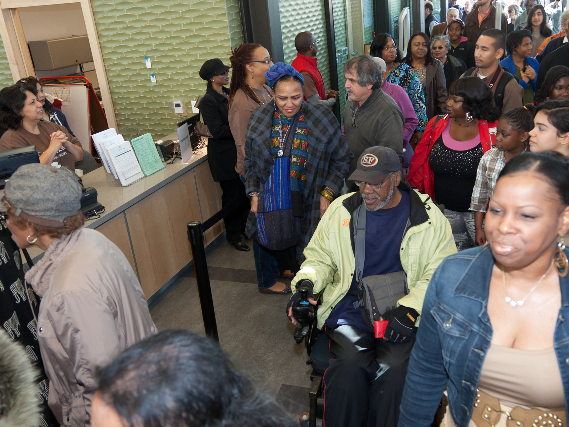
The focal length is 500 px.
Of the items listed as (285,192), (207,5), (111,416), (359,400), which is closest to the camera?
(111,416)

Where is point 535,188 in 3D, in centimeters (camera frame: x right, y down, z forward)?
(63, -6, 121)

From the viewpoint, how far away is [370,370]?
2256 millimetres

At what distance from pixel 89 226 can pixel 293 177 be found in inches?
51.8

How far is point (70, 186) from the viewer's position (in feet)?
6.39

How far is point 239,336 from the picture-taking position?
139 inches

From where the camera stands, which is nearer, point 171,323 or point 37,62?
point 171,323

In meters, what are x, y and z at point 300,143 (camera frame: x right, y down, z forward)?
(0.11, -0.46, 3.25)

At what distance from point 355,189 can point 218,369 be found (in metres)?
2.16

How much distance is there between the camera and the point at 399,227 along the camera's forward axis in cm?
238

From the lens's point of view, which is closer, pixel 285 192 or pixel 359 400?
pixel 359 400

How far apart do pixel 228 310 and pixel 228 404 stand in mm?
2886

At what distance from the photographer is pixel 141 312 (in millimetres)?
2085

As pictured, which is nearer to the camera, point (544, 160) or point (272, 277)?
point (544, 160)

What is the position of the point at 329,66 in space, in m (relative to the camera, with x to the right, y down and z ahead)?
(0.69, -2.26, 7.56)

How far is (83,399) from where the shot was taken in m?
1.92

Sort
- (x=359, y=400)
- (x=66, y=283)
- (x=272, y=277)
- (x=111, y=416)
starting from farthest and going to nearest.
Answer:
(x=272, y=277) → (x=359, y=400) → (x=66, y=283) → (x=111, y=416)

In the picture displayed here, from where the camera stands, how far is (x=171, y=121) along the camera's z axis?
575cm

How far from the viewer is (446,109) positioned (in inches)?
123

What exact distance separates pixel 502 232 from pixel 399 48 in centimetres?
831

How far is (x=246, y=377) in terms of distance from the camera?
1.07m

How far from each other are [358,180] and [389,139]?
1.15 meters

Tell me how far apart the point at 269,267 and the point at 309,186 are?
909 millimetres
